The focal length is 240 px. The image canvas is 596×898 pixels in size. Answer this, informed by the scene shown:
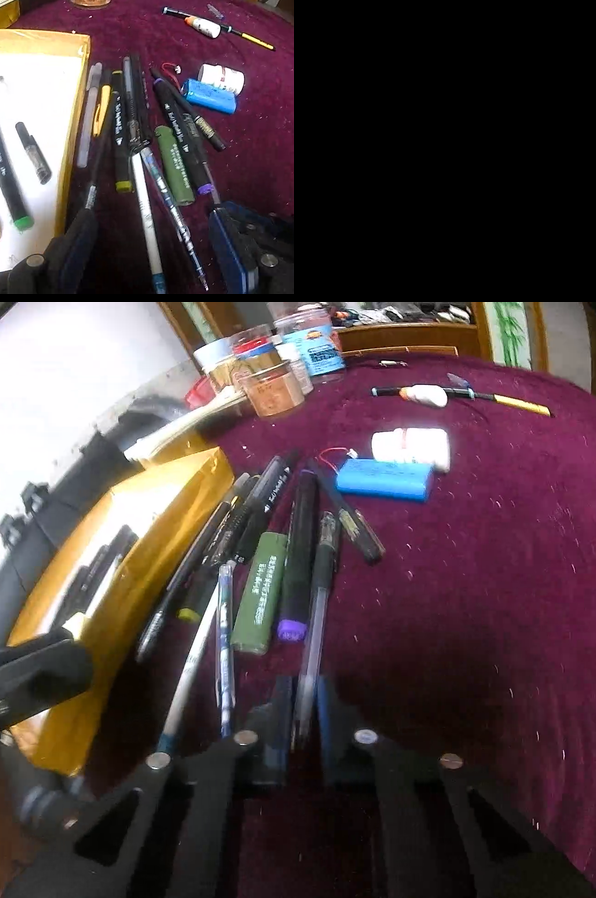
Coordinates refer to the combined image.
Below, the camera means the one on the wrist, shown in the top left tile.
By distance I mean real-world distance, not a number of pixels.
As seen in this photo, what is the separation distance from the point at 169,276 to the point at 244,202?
0.106 meters

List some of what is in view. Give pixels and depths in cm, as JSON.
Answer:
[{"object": "white bottle", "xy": [223, 78], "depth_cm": 28.6}, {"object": "green lighter", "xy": [174, 168], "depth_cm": 20.9}, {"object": "blue battery pack", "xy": [209, 95], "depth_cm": 27.4}, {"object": "white pen", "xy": [147, 227], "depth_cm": 17.7}, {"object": "yellow box", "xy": [7, 37], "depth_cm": 23.2}]

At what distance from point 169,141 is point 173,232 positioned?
83 millimetres

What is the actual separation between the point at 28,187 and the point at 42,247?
49 mm

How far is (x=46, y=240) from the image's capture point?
0.503ft

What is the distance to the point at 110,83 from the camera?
25.7 centimetres

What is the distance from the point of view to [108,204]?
0.186 metres

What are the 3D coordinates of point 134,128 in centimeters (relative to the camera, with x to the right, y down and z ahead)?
(-1.2, -1.7, 21.8)

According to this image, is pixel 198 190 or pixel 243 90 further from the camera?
pixel 243 90

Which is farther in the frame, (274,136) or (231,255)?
(274,136)

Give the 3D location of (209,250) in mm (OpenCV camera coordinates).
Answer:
(52, 87, 185)

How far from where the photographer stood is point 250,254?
7.7 cm

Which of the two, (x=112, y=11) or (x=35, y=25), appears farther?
(x=112, y=11)

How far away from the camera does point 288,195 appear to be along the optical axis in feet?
0.786

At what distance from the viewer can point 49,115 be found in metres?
0.218

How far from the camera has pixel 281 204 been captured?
0.230m

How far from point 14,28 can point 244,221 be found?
39.3 cm

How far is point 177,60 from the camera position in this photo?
1.087 feet
